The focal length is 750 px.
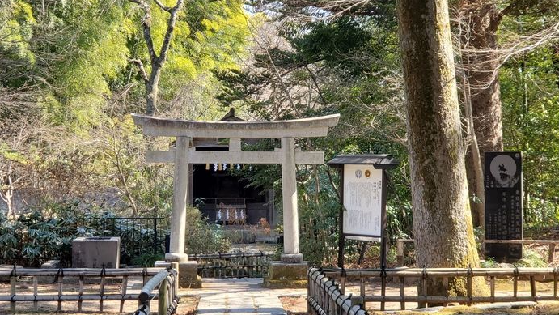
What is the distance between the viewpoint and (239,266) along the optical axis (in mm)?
15826

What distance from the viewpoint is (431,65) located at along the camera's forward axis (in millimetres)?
9506

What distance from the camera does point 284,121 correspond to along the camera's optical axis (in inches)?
521

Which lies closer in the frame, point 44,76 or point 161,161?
point 161,161

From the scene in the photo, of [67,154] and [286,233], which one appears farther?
[67,154]

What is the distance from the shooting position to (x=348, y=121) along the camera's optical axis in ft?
53.4

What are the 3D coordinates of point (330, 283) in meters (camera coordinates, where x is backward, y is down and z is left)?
(-7.96, 1.35, -0.54)

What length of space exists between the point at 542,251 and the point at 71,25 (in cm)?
1574

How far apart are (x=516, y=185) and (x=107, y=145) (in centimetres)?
1096

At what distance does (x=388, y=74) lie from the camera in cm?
1636

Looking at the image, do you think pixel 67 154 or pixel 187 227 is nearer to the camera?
pixel 187 227

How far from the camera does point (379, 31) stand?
17663mm

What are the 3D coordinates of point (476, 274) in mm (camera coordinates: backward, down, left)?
(-9376, 1463, -2447)

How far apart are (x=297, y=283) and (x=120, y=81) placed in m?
16.6

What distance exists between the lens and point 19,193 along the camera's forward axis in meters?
20.9

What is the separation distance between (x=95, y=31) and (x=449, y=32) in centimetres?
1636

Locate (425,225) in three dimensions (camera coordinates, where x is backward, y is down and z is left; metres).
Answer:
(-9.75, 0.88, -1.90)

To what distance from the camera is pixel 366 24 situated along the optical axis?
17.9 metres

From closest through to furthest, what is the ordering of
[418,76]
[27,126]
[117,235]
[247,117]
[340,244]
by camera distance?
[418,76], [340,244], [117,235], [27,126], [247,117]

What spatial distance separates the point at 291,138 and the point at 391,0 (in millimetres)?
4660

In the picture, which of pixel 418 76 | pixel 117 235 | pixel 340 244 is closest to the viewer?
pixel 418 76

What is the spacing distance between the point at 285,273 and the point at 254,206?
16.9m

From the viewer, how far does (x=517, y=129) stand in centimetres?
2160
